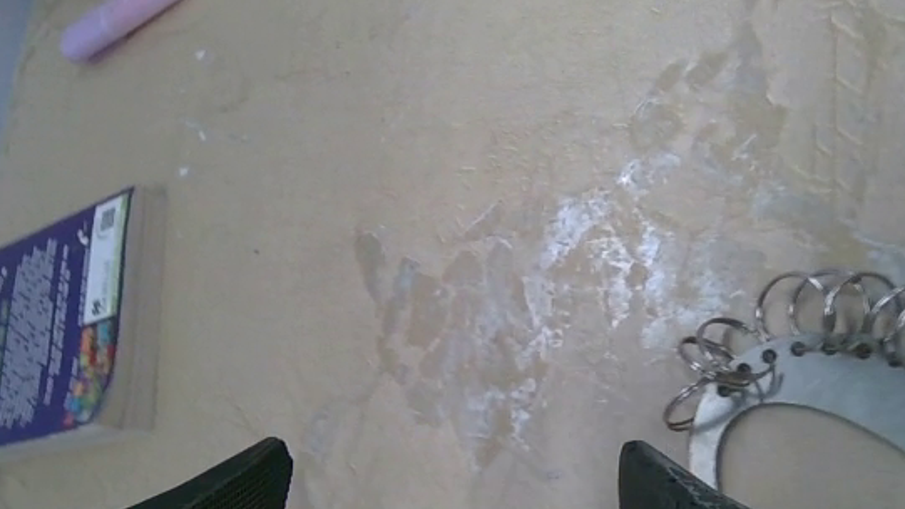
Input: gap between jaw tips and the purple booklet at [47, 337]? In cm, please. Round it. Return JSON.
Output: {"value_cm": 31}
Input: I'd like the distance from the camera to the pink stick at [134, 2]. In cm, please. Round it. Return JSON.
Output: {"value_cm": 39}
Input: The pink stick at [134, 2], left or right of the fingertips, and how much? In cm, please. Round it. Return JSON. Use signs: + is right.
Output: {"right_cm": -20}
